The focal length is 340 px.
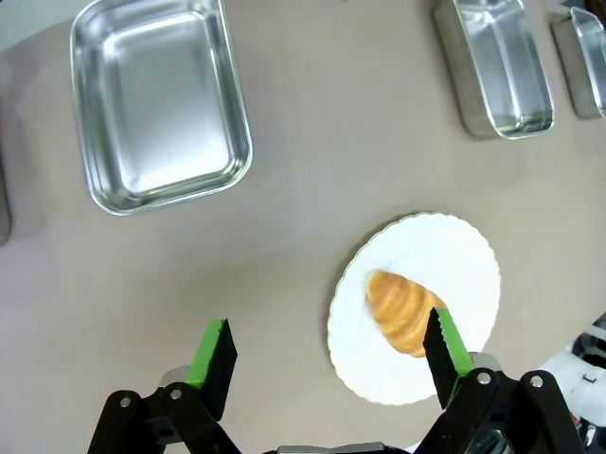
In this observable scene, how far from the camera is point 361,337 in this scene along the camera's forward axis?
338 millimetres

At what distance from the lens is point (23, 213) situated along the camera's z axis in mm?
250

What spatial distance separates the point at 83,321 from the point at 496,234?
46.8 cm

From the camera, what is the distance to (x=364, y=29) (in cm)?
30.7

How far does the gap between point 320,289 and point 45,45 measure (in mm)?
373

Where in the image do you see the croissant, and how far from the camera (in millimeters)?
(402, 310), 314 millimeters

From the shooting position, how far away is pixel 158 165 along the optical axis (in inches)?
10.93

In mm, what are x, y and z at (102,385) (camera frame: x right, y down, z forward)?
(-206, 158, 287)

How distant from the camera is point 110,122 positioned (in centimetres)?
25.8

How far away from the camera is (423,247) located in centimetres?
34.2

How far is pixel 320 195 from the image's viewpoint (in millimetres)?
318

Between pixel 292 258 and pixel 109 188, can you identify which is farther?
pixel 292 258

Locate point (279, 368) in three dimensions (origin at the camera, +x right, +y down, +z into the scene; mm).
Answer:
(-24, 138, 330)

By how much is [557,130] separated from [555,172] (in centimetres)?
6.3

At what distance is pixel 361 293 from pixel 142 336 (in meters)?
0.217

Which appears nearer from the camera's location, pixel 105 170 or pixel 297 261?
pixel 105 170

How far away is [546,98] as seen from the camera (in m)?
0.323

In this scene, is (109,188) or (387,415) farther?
(387,415)
